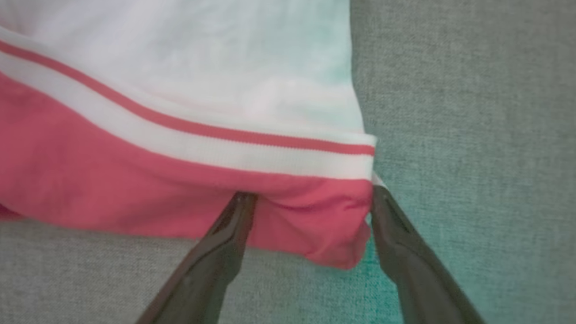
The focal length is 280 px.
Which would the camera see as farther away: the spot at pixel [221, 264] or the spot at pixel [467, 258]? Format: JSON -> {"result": "spot at pixel [467, 258]"}
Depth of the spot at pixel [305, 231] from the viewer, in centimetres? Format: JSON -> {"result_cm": 10.1}
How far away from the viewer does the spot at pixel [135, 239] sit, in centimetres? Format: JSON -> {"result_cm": 11.6}
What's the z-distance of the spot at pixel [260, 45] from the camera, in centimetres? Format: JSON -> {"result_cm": 11.0}
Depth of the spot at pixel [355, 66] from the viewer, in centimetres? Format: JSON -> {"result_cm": 11.2}
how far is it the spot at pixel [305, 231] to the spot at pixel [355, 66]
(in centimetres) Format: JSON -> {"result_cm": 6.7}
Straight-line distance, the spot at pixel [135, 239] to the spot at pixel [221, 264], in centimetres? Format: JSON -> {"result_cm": 5.8}
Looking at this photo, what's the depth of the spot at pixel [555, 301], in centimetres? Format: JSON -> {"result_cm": 10.2}
